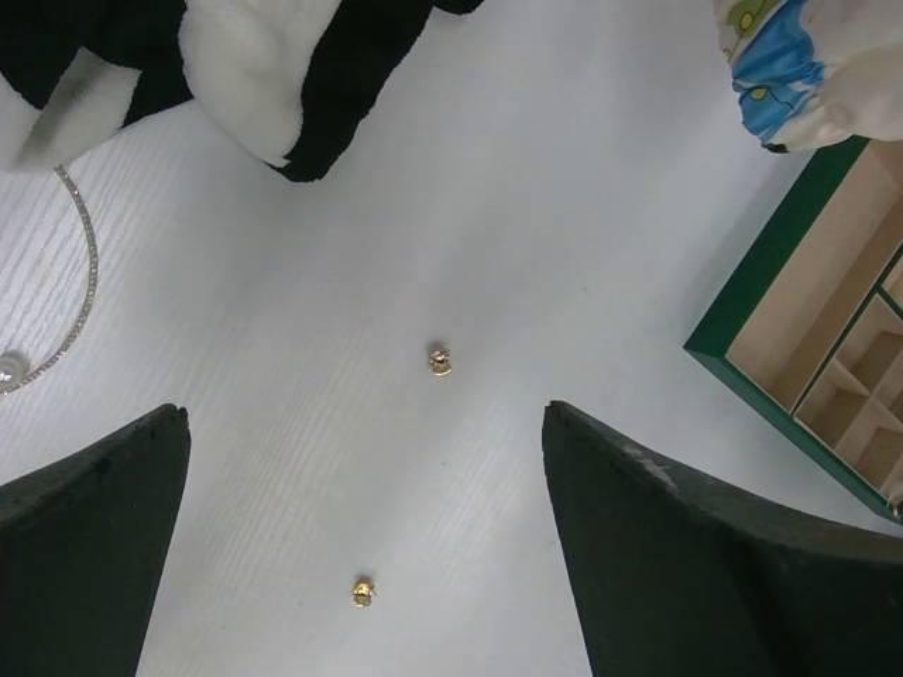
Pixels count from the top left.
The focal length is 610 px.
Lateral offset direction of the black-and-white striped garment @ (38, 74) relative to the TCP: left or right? left
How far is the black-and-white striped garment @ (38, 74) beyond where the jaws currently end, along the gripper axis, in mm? 96 mm
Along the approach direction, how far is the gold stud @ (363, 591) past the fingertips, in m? 0.014 m
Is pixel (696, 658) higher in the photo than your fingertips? no
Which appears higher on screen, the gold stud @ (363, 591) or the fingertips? the fingertips
